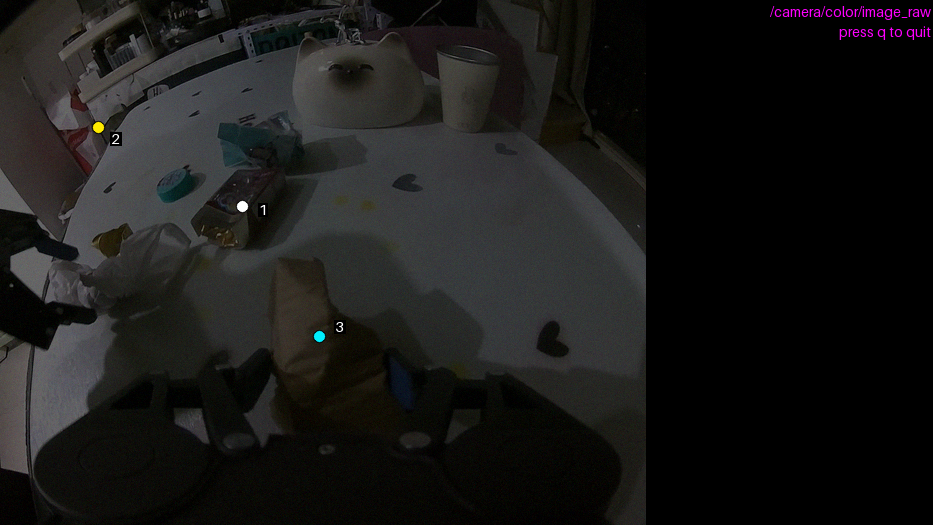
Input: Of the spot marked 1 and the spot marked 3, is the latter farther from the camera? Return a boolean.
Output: false
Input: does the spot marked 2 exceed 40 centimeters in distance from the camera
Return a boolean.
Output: true
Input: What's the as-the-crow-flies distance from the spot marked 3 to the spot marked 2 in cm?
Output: 118.7 centimeters
